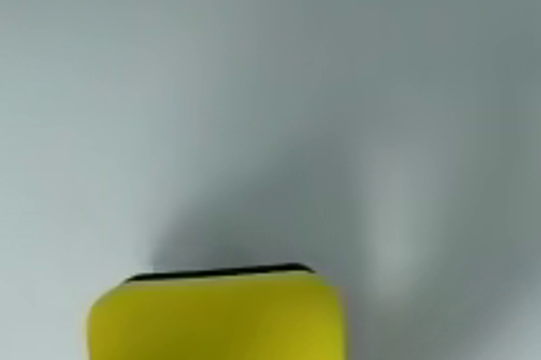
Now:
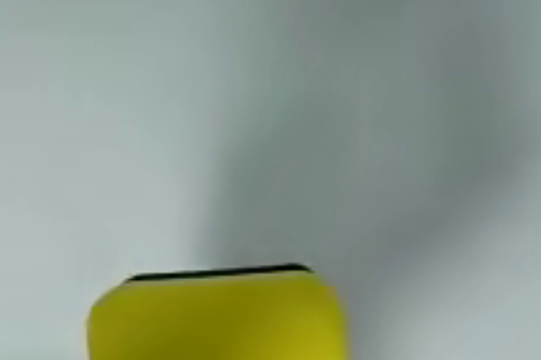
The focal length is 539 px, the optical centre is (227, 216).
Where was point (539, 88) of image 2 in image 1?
out of view
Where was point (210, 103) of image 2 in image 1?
[143, 193]
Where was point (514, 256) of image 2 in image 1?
out of view
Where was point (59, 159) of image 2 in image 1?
out of view
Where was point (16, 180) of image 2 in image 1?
out of view
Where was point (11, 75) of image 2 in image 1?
out of view
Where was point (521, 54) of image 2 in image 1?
out of view
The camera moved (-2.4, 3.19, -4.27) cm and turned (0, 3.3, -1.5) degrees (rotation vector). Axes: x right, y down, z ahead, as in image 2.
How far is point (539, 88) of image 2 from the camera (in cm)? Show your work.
Same point in image 1: out of view, so can't triangulate
Estimated depth ≈ 17.4 cm
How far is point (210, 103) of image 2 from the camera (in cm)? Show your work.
Same point in image 1: (143, 193)
Lens distortion: small
Corrected for the turn = (143, 193) rotated by (0, -3.3, 1.5) degrees = (112, 190)
Parallax in x = 112 − 210 = -98 px
Pixels from centre = 112 − 227 = -115 px
Depth = (focal length × move right − pixels from centre × move ahead) ÷ parallax = (539 × (-2.4) − (-115) × (-4.27)) ÷ (-98) = (-1293.6 − 491.05) ÷ (-98) = -1784.65 ÷ (-98) = 18.2 cm
